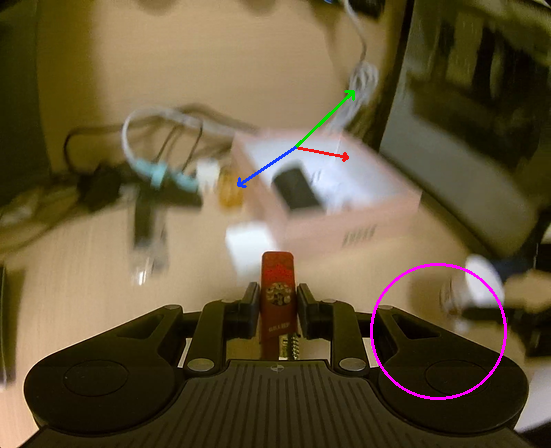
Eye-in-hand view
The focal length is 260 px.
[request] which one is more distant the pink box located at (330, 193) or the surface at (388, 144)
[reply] The surface at (388, 144).
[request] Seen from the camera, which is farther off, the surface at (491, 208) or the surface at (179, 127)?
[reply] The surface at (179, 127).
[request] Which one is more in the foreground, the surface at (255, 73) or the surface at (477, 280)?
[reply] The surface at (477, 280).
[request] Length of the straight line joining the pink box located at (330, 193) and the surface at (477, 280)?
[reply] Roughly 24.0cm.
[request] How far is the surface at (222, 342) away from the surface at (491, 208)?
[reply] Roughly 38.7cm.
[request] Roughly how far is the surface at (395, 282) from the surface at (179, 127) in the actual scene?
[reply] Roughly 38.1cm.
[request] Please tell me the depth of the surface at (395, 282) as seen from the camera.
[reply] Roughly 27.1cm.
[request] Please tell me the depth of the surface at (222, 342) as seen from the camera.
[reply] Roughly 7.1cm.
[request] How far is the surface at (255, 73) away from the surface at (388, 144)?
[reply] Roughly 27.1cm.
